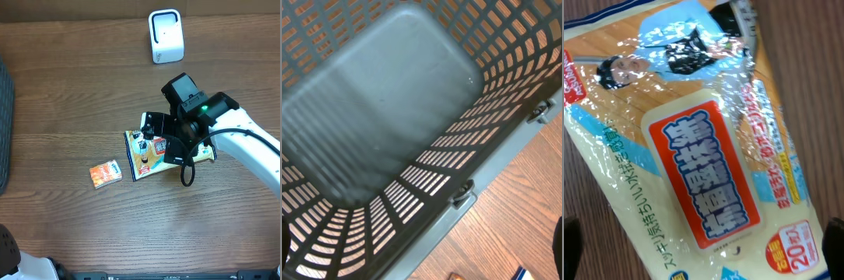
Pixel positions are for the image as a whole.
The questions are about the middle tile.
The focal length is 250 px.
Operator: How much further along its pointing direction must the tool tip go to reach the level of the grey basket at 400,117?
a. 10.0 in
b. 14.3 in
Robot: b
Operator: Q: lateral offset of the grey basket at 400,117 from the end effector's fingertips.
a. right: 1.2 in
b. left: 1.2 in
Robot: b
